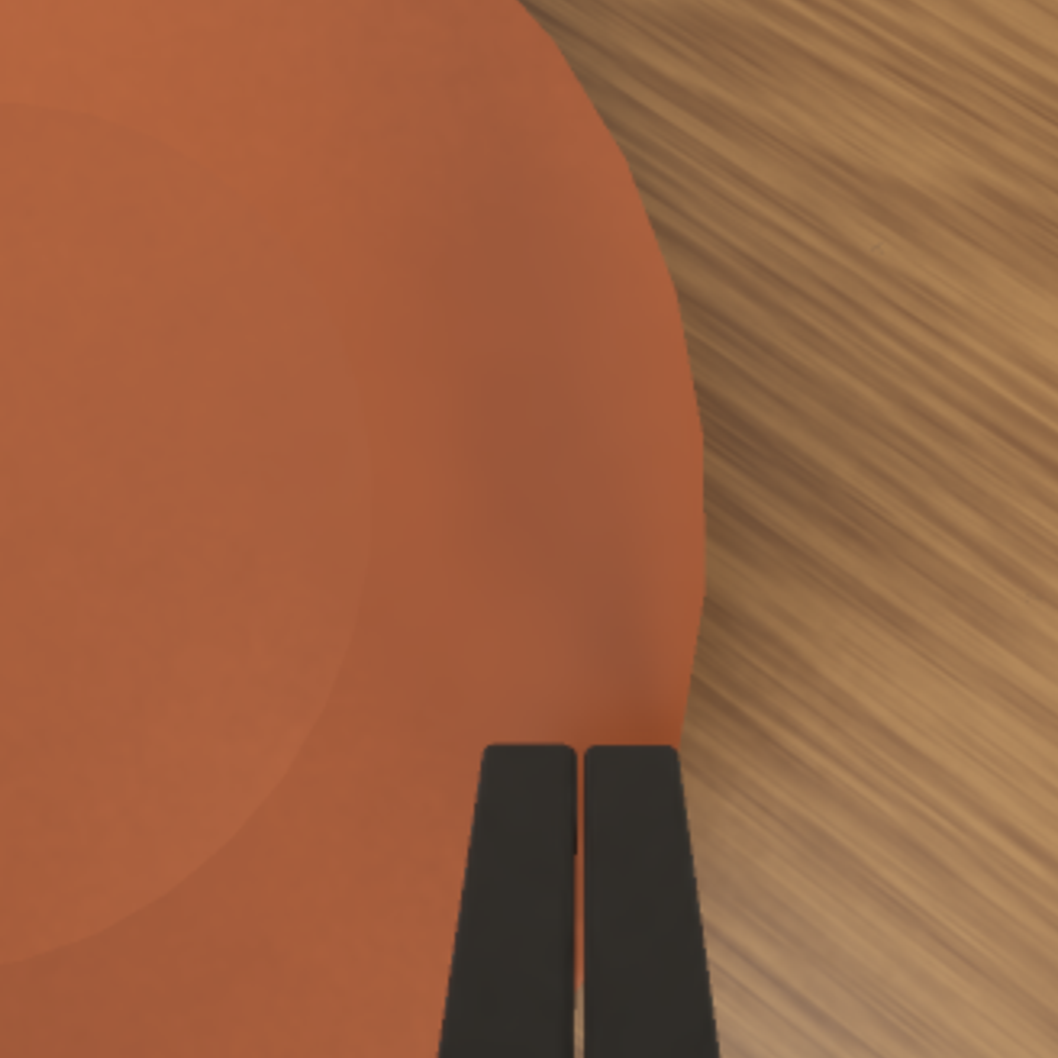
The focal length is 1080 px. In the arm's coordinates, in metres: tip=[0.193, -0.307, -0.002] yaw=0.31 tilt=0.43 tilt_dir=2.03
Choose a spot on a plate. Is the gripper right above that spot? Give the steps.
Plate: pixel (62, 472)
Spot straight below the gripper: (587, 772)
Offset right in the picture ≈ -0.086 m
Offset up in the picture ≈ 0.042 m
Picture right, in the arm's axes = (cos(yaw), sin(yaw)) = (cos(0.31), sin(0.31)) = (0.952, 0.305)
Picture up, in the arm's axes = (-sin(yaw), cos(yaw)) = (-0.305, 0.952)
Move = offset right · picture right + offset up · picture up = -0.086 · (0.952, 0.305) + 0.042 · (-0.305, 0.952) = (-0.095, 0.014) m
Target = tip + move = (0.193, -0.307) + (-0.095, 0.014) = (0.098, -0.293) m
Length of the move = √((-0.095)² + 0.014²) = 0.096 m
Lined up (within 0.02 m)? 0.096 ≥ 0.02, so no
